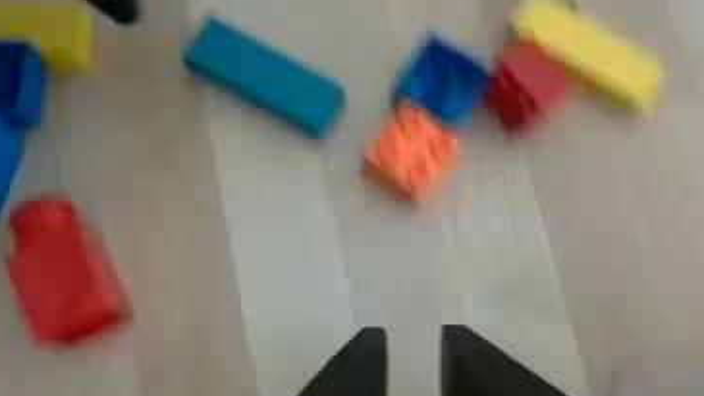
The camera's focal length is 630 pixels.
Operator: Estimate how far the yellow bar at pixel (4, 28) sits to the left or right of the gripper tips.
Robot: Left 165mm
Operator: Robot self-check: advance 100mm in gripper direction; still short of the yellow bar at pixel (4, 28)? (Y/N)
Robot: Y
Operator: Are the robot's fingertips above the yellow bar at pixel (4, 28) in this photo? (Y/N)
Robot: N
